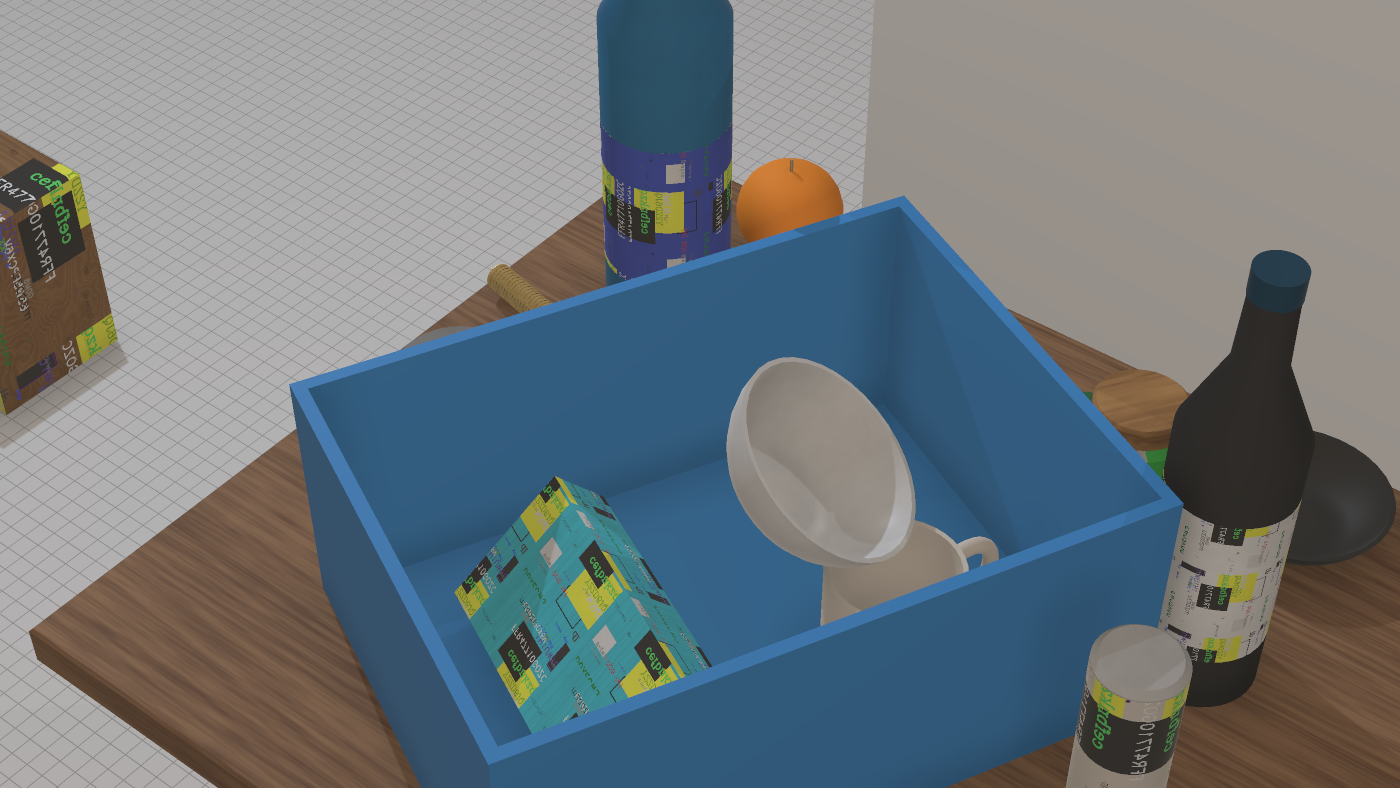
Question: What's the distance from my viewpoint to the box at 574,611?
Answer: 4.1 ft

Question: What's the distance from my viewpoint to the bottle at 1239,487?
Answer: 3.9 ft

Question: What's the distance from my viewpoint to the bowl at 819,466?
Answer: 4.3 ft

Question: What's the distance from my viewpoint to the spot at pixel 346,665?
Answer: 4.4 ft

